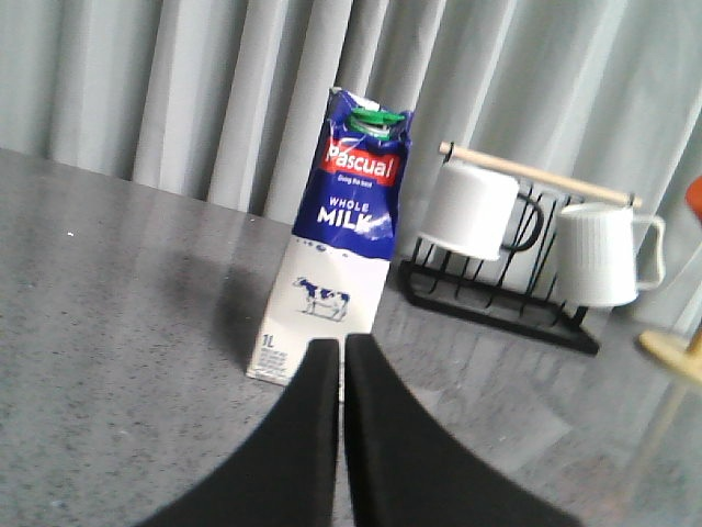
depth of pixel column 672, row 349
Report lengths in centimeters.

Roughly 69.3 cm from the viewpoint.

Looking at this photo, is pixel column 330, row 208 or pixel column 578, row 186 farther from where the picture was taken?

The more distant is pixel column 578, row 186.

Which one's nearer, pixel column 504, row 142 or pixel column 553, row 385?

Pixel column 553, row 385 is closer.

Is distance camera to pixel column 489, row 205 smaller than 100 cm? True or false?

true

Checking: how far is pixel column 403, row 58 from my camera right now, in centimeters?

Looks like 71.7 cm.

